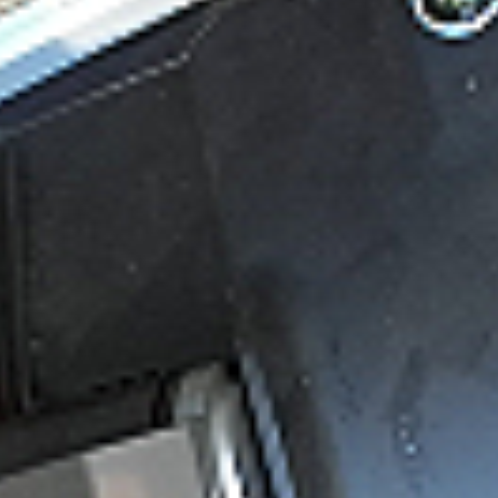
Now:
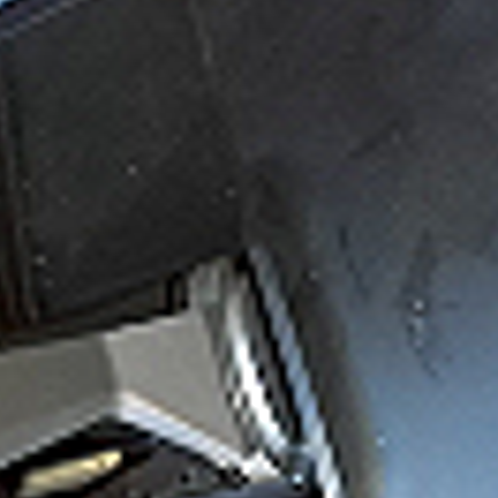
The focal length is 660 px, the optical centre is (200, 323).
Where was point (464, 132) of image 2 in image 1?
[454, 253]
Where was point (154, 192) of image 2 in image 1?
[153, 288]
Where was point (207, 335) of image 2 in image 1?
[192, 450]
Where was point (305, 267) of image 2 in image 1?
[297, 374]
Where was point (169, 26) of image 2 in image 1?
[176, 130]
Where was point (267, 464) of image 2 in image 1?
out of view
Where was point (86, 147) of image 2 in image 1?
[90, 240]
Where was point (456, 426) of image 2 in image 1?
out of view
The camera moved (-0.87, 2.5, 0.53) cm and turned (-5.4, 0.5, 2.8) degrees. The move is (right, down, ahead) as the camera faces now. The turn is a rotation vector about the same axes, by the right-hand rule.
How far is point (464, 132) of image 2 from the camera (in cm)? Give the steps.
Same point in image 1: (454, 253)
Lens distortion: small
Without the rotation = (454, 253) rotated by (5.4, -0.5, -2.8) degrees = (446, 177)
Parallax in y = 177 − 132 = 45 px
Pixels from centre = 177 − 323 = -146 px
Depth = (focal length × move down − pixels from centre × move ahead) ÷ parallax = (660 × 2.5 − (-146) × 0.53) ÷ 45 = (1650 − (-77.38)) ÷ 45 = 1727.38 ÷ 45 = 38.4 cm
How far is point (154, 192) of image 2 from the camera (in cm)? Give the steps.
Same point in image 1: (153, 288)
Lens distortion: small
Without the rotation = (153, 288) rotated by (5.4, -0.5, -2.8) degrees = (144, 228)
Parallax in y = 228 − 192 = 36 px
Pixels from centre = 228 − 323 = -95 px
Depth = (focal length × move down − pixels from centre × move ahead) ÷ parallax = (660 × 2.5 − (-95) × 0.53) ÷ 36 = (1650 − (-50.35)) ÷ 36 = 1700.35 ÷ 36 = 47.2 cm
